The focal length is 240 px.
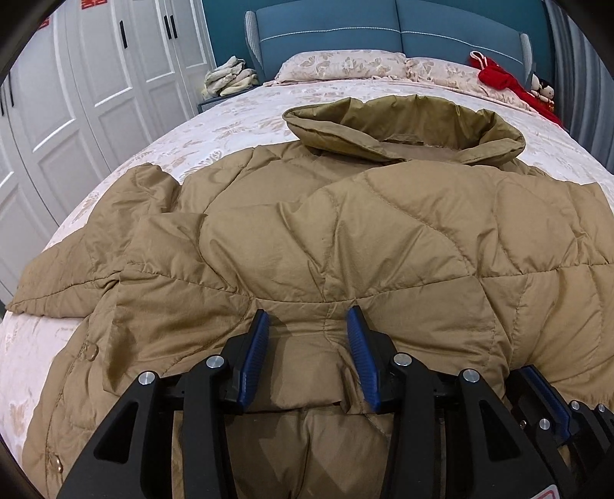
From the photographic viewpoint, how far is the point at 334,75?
2.856 feet

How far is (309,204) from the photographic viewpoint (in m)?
0.144

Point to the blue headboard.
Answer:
(383, 31)

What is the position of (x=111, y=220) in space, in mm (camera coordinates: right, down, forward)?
(-187, -36, 166)

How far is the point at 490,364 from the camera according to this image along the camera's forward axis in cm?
7.7

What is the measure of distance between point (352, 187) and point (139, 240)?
0.134m

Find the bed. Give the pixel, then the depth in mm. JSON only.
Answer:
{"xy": [230, 126], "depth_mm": 451}

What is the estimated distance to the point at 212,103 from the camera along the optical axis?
1311 millimetres

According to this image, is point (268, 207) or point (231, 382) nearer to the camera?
point (231, 382)

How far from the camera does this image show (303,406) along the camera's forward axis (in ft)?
0.283

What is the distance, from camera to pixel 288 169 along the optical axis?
197mm

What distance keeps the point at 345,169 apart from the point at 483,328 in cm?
15.1

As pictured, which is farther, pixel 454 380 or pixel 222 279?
pixel 222 279

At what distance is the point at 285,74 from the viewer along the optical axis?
90.7 centimetres

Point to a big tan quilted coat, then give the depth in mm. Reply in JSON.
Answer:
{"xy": [345, 230], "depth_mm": 125}

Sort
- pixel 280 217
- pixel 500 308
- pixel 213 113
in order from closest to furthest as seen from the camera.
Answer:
1. pixel 500 308
2. pixel 280 217
3. pixel 213 113

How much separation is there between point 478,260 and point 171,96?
174.2 cm

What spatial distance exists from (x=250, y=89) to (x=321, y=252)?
5.222ft

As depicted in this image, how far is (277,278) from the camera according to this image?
122 mm

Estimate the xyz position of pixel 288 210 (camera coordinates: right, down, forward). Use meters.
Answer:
(-0.013, -0.030, 0.146)

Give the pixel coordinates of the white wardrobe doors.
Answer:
(76, 96)
